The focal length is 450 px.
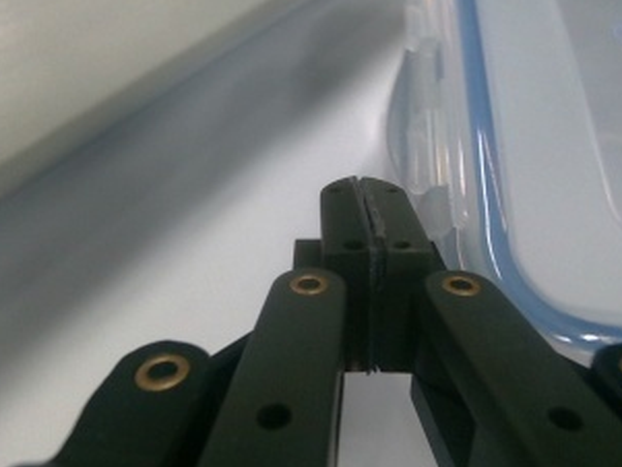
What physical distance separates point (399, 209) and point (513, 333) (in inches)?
1.65

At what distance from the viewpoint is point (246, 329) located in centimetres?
12.8

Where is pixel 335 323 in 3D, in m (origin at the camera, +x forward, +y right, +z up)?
(0.069, 0.004, -0.014)

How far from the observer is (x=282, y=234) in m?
0.14

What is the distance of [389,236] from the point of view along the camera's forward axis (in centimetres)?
9.0

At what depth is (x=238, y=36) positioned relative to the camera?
168mm

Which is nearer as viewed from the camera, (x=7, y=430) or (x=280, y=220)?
(x=7, y=430)

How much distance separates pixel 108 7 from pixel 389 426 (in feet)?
0.53

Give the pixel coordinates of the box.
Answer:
(614, 135)

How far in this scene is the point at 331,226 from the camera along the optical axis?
0.10 m

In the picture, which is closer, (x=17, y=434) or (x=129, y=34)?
(x=17, y=434)

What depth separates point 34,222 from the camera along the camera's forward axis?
0.427ft

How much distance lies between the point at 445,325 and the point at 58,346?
99 millimetres

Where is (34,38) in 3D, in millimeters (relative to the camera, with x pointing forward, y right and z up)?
(141, -86, 61)

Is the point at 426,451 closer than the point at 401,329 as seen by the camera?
No

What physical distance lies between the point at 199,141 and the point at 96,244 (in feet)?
0.15

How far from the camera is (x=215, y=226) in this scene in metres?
0.14

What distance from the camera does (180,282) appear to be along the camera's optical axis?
0.13 m
